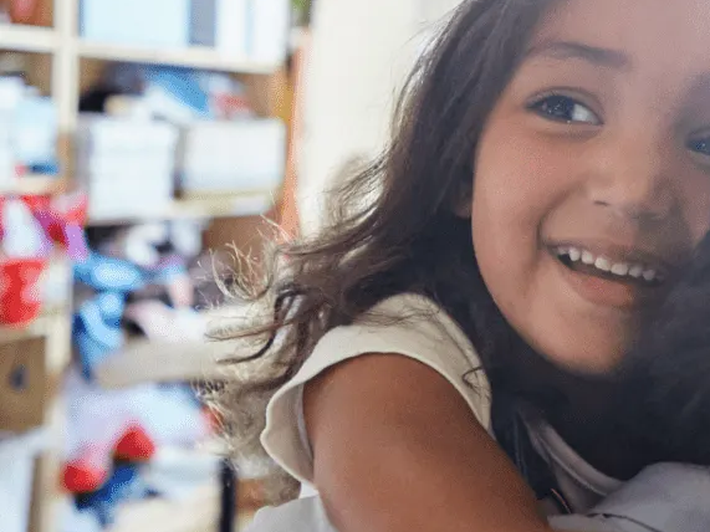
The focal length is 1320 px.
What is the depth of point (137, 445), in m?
3.15
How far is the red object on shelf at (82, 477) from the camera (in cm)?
298.2
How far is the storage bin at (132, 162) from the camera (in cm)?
300.0
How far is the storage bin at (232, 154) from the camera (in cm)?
339.6
